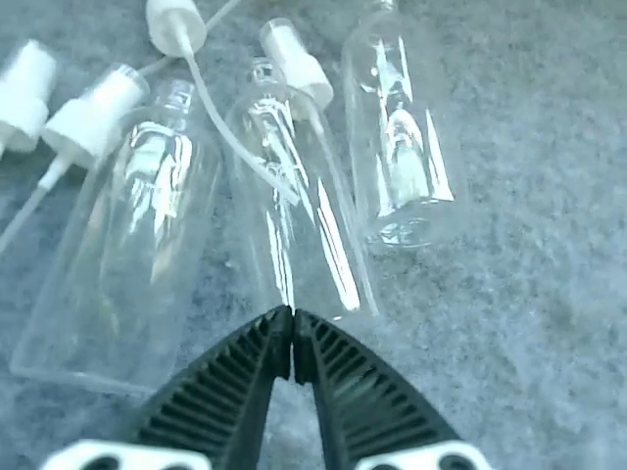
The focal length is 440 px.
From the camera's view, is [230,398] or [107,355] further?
[107,355]

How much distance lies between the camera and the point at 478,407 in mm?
162

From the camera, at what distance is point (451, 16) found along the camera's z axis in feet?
0.781

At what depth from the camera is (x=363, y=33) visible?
22.3 cm

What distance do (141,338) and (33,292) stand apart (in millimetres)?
40

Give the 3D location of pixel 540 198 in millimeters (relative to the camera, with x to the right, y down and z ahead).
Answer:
(98, -17, 201)

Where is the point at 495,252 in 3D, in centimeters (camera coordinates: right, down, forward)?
(7.2, 0.7, 18.7)

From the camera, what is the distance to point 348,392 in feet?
0.307

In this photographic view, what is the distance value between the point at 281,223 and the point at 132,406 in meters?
0.081

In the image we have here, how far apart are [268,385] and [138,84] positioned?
0.450 feet

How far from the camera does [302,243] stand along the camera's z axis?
17.1cm

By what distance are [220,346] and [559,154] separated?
0.186 m

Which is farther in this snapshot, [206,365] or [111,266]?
[111,266]

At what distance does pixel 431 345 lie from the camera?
0.550 ft

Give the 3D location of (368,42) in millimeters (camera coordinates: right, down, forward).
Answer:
(22, -95, 218)

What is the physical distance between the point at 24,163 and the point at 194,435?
143 millimetres

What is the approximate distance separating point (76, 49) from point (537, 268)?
0.725 feet

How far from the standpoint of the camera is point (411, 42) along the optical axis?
22.5cm

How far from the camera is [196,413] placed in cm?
8.7

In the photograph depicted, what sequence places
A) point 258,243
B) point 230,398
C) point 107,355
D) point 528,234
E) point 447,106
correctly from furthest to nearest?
point 447,106
point 528,234
point 258,243
point 107,355
point 230,398

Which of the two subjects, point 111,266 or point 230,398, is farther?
point 111,266

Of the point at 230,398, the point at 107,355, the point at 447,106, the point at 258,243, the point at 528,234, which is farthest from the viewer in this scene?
the point at 447,106

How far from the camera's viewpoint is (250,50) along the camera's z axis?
0.209 m
